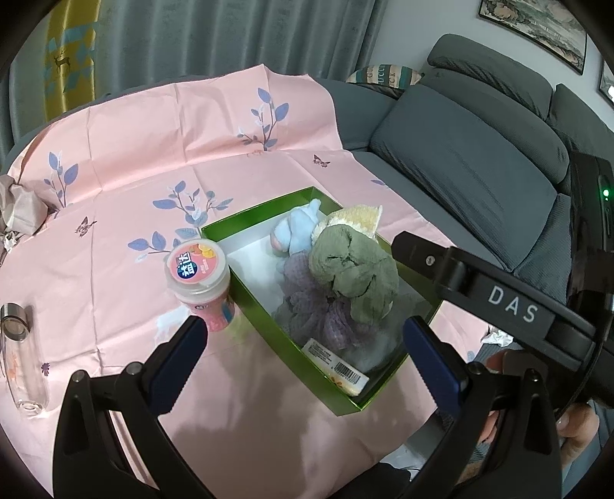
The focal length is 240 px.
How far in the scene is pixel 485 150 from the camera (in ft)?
1.750

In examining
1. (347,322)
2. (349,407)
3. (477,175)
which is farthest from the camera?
(477,175)

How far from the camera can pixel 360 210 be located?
27.9cm

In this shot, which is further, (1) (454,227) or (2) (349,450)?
(1) (454,227)

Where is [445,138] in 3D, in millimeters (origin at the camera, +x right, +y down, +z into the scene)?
(447, -363, 601)

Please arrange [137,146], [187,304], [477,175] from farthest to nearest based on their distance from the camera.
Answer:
[477,175]
[137,146]
[187,304]

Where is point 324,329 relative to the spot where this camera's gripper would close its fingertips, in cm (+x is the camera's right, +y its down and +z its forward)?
(1.8, 4.7, 10.7)

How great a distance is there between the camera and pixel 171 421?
0.172 m

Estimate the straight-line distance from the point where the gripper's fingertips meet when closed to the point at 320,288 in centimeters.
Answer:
10.5

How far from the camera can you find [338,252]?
0.722 ft

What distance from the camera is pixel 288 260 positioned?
0.246 meters

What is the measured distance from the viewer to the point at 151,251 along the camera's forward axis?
31.4 cm

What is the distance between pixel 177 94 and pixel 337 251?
560 mm

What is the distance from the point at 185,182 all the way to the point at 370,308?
442 millimetres

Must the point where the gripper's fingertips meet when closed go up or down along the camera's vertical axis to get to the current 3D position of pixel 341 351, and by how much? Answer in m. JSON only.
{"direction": "down", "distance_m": 0.075}

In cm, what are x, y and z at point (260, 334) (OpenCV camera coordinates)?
(-5.6, 10.0, 26.6)

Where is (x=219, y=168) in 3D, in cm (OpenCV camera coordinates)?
(-20.2, -19.0, 49.0)

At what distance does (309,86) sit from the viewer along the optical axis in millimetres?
604

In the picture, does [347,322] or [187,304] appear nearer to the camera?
[187,304]

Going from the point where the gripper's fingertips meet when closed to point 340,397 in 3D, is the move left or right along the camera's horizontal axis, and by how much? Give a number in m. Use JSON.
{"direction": "right", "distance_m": 0.029}

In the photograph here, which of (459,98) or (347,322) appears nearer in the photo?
(347,322)

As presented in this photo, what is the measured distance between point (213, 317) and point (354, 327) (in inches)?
5.97

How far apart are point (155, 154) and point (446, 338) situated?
2.353 ft

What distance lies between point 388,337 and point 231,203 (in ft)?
1.116

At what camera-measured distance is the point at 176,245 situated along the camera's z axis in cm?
33.2

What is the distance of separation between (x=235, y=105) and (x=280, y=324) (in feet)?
1.781

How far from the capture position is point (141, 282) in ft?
0.905
